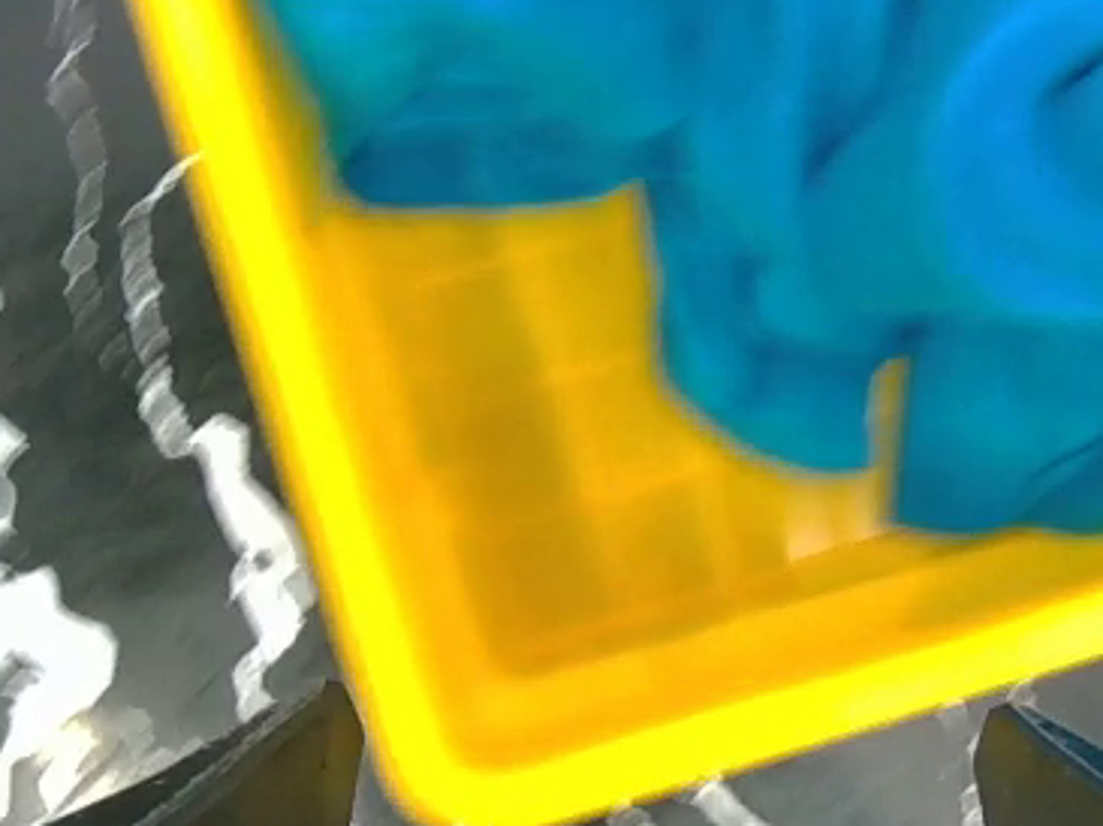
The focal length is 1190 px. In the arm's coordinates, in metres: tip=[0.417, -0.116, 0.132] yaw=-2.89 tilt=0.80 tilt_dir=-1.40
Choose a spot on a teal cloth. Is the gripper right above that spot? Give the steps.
Teal cloth: pixel (1101, 134)
Spot straight below the gripper: (618, 628)
Gap right in the image ≈ 0.077 m
Gap up in the image ≈ 0.089 m
Image right, in the arm's axes = (cos(yaw), sin(yaw)) = (cos(-2.89), sin(-2.89)) = (-0.969, -0.249)
Image up, in the arm's axes = (-sin(yaw), cos(yaw)) = (0.249, -0.969)
Move = gap right × image right + gap up × image up = 0.077 × (-0.969, -0.249) + 0.089 × (0.249, -0.969) = (-0.052, -0.105) m
New position = tip + move = (0.417, -0.116) + (-0.052, -0.105) = (0.365, -0.221) m
Distance to move = √((-0.052)² + (-0.105)²) = 0.117 m
Lined up (within 0.02 m)? 0.117 ≥ 0.02, so no
